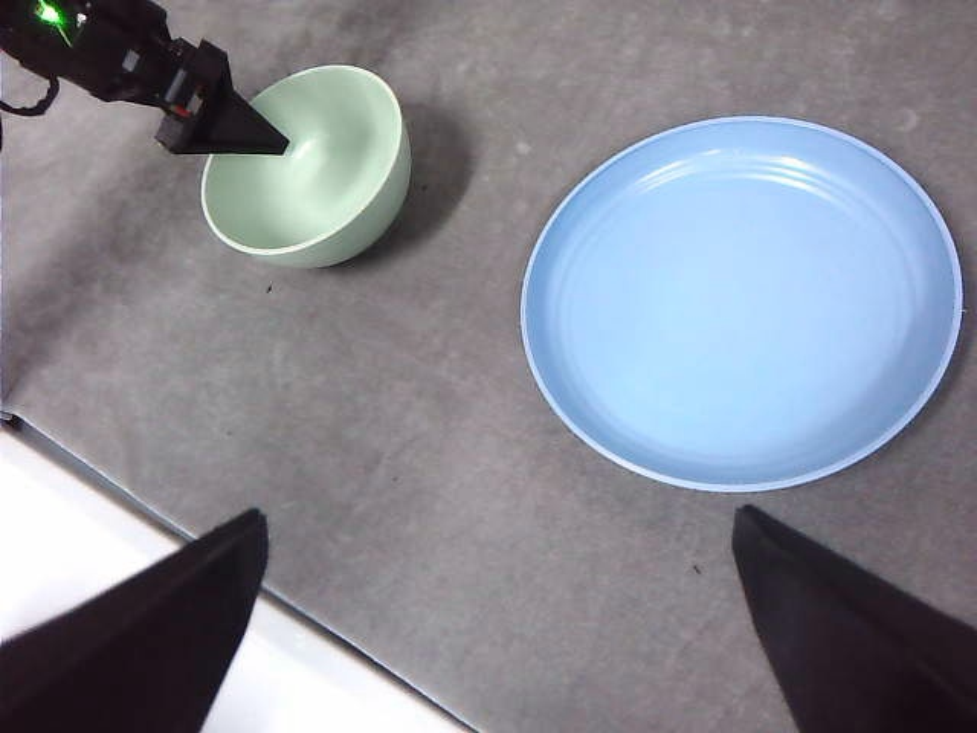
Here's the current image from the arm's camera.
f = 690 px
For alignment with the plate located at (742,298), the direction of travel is right.
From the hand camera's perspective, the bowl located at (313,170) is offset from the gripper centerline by twenty-six millimetres up.
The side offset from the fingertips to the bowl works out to one hundred twenty-six millimetres left.
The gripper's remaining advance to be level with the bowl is three hundred seventy-seven millimetres.
